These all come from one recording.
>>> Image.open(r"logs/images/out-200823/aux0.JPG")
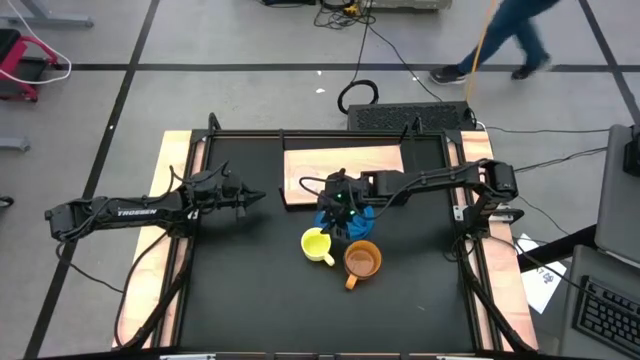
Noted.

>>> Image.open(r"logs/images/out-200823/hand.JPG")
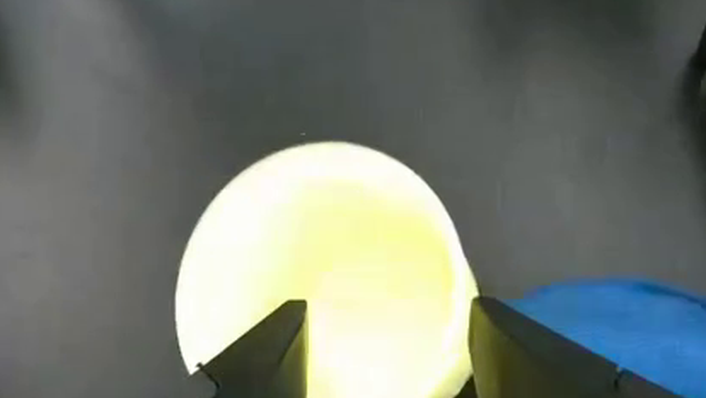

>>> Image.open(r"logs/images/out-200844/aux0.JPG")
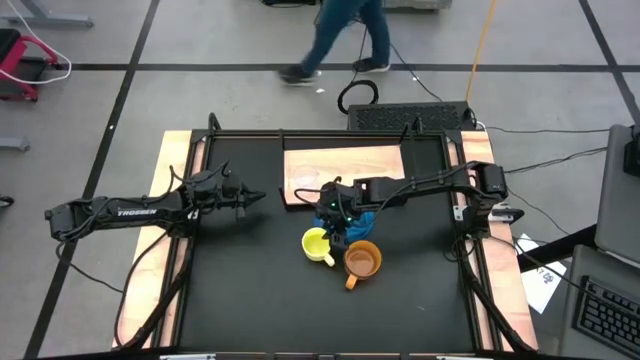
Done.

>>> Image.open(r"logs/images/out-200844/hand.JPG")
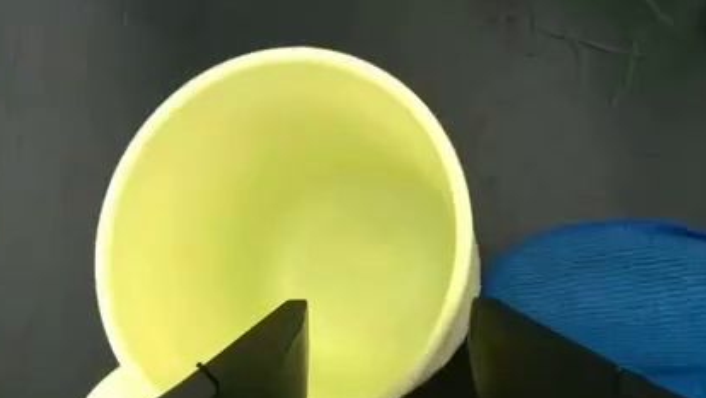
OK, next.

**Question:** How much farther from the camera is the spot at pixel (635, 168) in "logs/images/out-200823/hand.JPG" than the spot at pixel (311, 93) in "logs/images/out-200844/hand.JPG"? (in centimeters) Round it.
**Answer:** 9

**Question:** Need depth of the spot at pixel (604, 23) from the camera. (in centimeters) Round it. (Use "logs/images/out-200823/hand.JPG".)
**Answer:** 25

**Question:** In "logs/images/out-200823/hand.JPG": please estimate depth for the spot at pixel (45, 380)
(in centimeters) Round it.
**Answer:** 28

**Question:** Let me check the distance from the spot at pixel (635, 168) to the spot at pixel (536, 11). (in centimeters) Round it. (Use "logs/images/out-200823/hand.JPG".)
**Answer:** 9

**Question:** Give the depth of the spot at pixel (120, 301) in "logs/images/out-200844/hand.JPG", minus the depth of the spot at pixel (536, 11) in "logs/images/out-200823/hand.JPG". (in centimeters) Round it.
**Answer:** -14

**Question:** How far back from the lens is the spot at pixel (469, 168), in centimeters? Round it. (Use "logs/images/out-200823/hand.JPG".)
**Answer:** 25

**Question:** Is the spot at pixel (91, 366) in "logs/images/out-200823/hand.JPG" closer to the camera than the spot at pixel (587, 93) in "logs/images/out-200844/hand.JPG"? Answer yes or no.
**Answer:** No.

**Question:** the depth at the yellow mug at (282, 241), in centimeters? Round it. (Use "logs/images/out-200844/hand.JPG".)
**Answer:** 17

